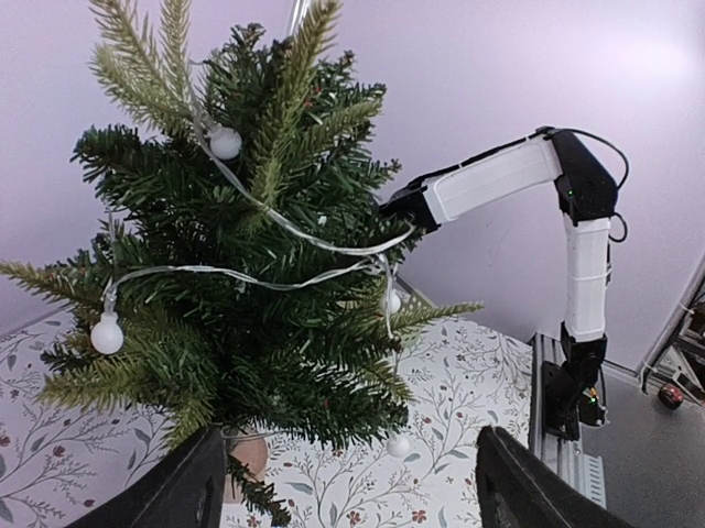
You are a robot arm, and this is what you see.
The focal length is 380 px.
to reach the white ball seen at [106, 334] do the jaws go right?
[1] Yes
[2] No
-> [2] No
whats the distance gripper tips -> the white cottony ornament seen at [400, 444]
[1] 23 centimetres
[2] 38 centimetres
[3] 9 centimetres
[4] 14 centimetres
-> [2] 38 centimetres
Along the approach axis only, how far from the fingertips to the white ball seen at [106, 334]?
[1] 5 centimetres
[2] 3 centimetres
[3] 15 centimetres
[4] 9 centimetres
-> [1] 5 centimetres
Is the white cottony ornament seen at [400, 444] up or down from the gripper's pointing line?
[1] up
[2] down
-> [2] down
